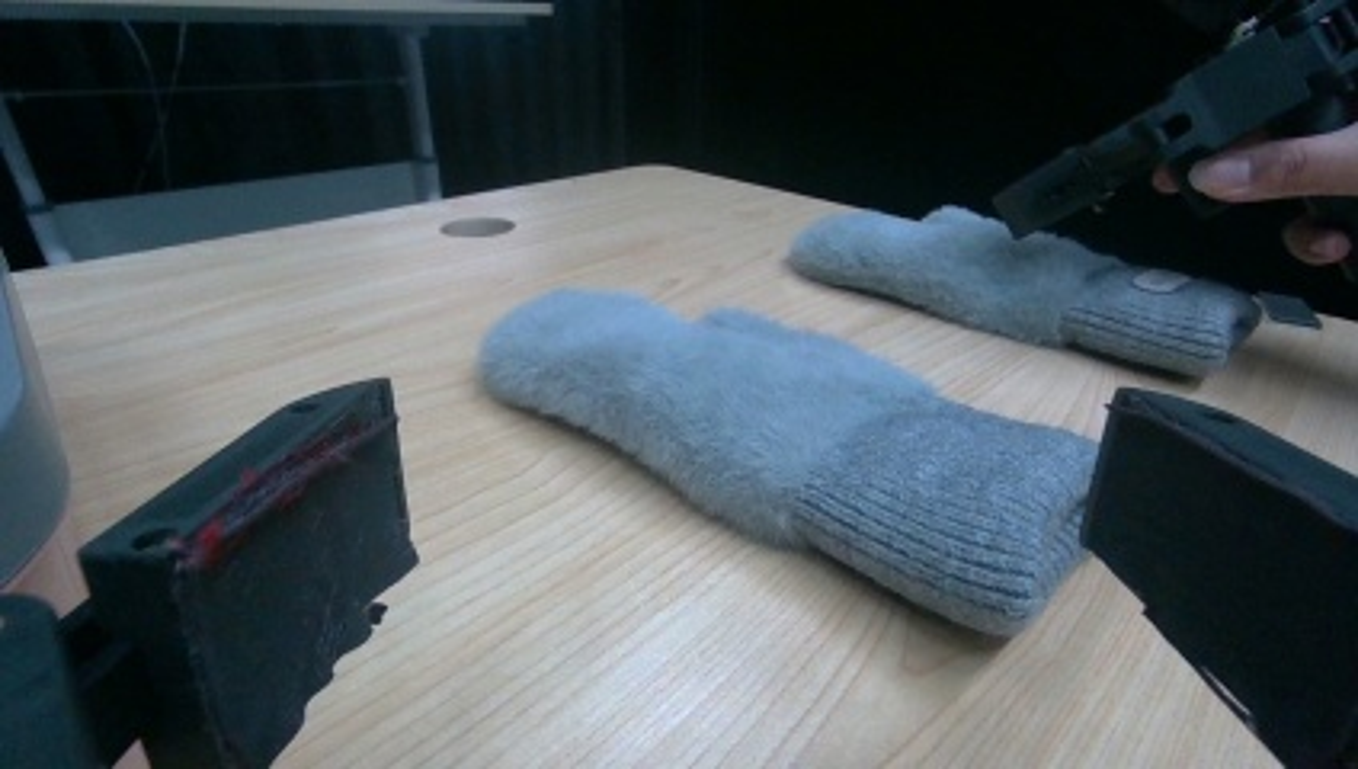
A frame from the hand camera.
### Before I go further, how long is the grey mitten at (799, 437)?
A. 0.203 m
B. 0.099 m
A

